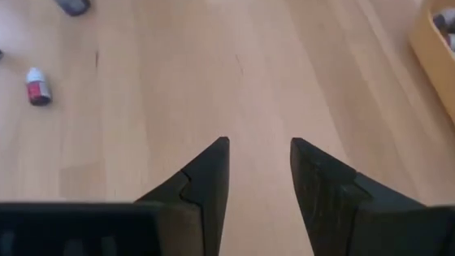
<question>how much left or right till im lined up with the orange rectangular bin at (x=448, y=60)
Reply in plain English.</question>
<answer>6.7 inches right or so.</answer>
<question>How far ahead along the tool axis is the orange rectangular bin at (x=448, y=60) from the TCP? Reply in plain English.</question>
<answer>Estimated 5.2 inches.</answer>
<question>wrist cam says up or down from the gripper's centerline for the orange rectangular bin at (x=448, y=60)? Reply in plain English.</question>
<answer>It has to go up to point at the orange rectangular bin at (x=448, y=60).</answer>
